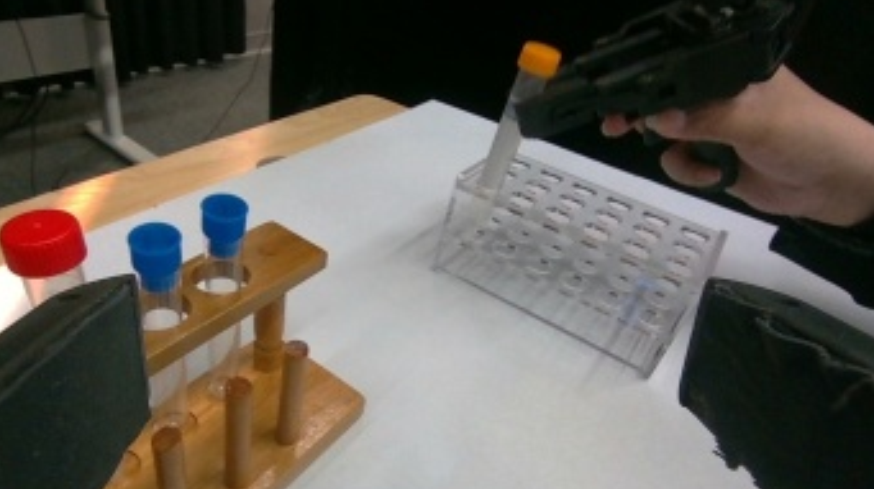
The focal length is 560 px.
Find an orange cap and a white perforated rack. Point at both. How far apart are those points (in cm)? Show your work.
Orange cap: at (539, 57), depth ≈ 30.3 cm
White perforated rack: at (590, 257), depth ≈ 32.3 cm
Gap across the image ≈ 11.4 cm
Depth gap = 32.3 − 30.3 = 2.0 cm
Distance = √(gap across the image² + depth gap²) = √(11.4² + 2.0²) = 11.6 cm
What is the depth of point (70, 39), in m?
1.549
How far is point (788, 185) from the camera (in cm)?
32.0
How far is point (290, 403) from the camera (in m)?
0.229
